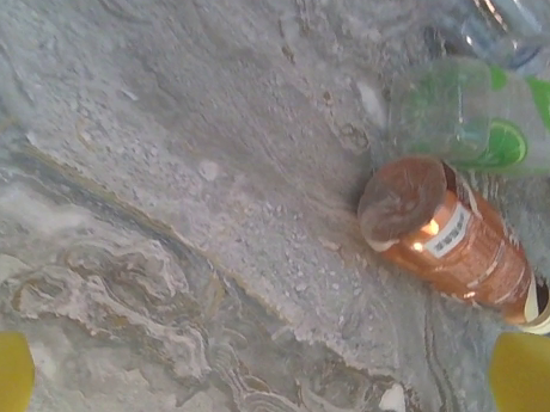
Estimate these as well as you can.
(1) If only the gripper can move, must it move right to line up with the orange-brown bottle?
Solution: Yes
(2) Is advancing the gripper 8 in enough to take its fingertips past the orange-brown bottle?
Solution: Yes
